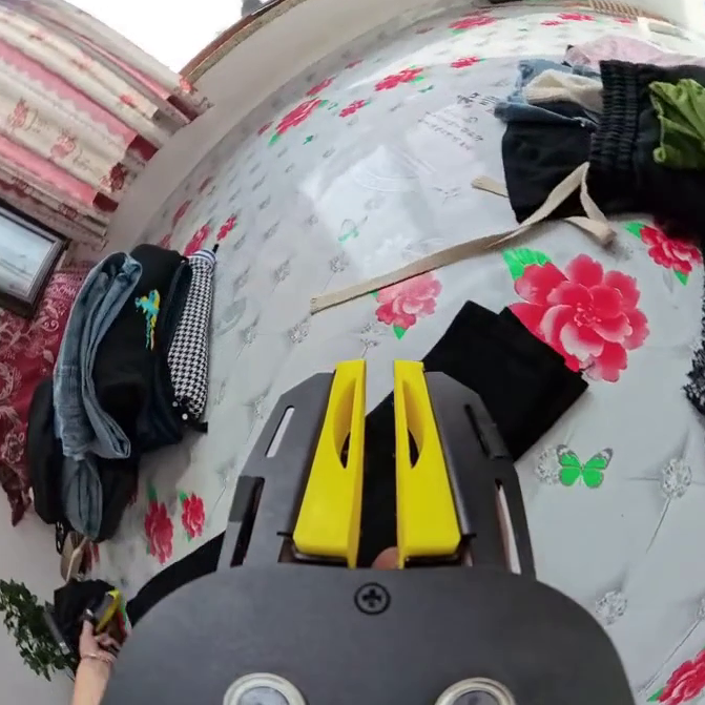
Prompt: Point (580, 186) or point (101, 429): which one is nearer the camera?
Response: point (580, 186)

Prompt: Out of point (153, 286) and point (266, 169), which one is the farther away?
Response: point (266, 169)

Prompt: Is point (539, 344) or point (432, 236) the nearer one?
Response: point (539, 344)

Prompt: depth from camera for point (381, 470)
Answer in cm.
Response: about 29.4 cm

